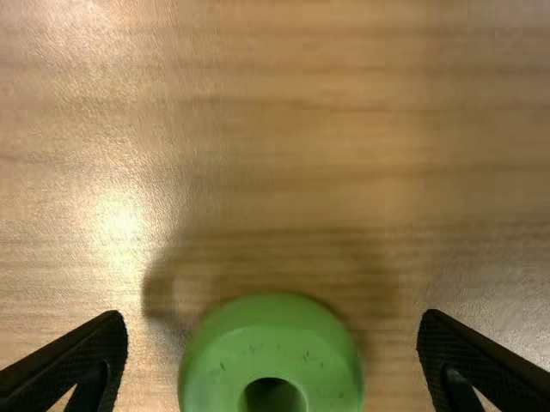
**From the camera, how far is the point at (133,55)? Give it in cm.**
The point at (133,55) sits about 9.0 centimeters away.

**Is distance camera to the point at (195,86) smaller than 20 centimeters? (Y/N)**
Y

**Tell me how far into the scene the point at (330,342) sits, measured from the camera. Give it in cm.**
About 8.6 centimeters from the camera.

